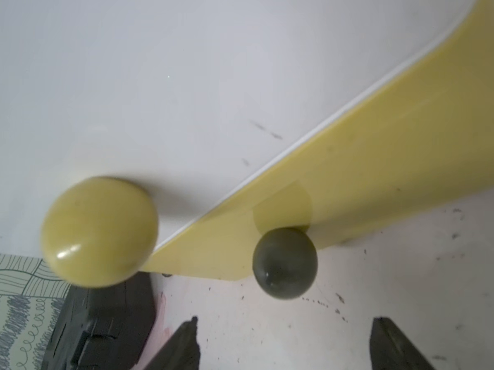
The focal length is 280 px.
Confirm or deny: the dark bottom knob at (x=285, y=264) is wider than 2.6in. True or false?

false

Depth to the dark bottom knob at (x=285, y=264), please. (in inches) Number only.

4.3

